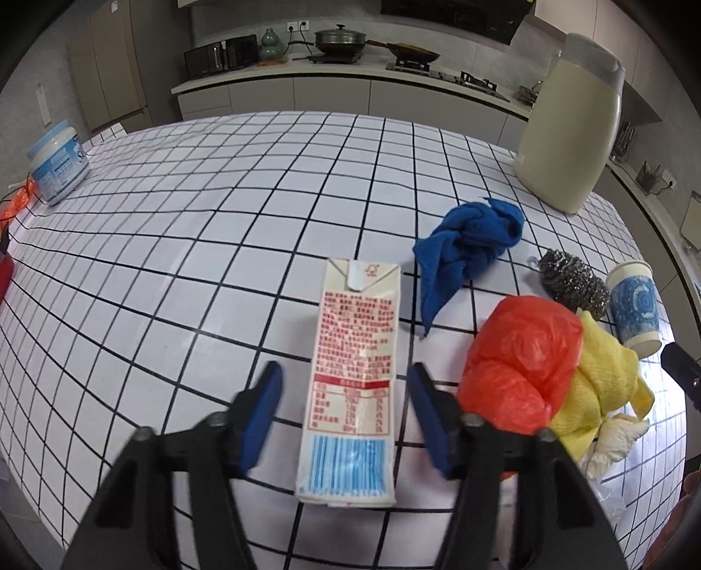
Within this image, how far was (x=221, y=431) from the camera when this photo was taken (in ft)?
0.224

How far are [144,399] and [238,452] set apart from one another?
121mm

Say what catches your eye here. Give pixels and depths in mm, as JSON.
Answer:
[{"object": "white table", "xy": [184, 245], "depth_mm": 201}, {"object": "bag", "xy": [521, 364], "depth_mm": 103}, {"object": "carton", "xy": [352, 376], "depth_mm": 102}]

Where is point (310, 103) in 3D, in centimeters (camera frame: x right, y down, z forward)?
(-17.5, -111.4, 123.0)

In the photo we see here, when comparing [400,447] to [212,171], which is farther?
[212,171]

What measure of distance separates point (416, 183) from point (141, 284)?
280 mm

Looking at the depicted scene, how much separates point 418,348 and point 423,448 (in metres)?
0.061

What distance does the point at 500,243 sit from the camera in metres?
0.160

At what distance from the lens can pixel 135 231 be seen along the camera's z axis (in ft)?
0.705

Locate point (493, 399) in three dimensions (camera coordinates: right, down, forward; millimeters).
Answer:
(67, 44, 98)

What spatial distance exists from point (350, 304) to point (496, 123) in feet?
5.320

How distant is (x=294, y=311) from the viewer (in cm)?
16.9

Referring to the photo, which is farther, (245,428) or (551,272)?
(551,272)

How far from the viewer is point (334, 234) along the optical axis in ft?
0.681

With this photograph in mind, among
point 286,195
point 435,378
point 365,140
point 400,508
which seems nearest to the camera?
point 400,508

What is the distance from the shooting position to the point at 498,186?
0.271 meters

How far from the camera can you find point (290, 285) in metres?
0.180

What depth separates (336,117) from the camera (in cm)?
35.9
